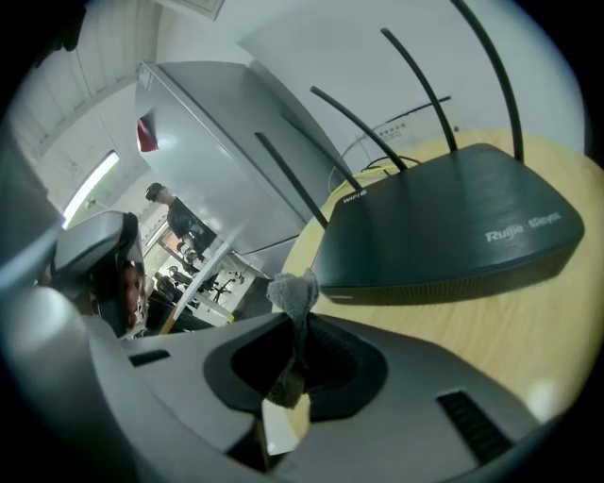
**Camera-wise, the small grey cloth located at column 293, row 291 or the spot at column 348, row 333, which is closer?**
The spot at column 348, row 333, it seems.

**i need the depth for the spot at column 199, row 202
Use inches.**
21.4in or so.

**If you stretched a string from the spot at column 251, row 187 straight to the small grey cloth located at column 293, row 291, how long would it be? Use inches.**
About 14.4in apart.

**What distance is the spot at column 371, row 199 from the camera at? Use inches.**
Its depth is about 7.0in.

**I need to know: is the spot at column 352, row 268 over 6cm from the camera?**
yes

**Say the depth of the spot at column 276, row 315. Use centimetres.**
9.1cm, roughly.

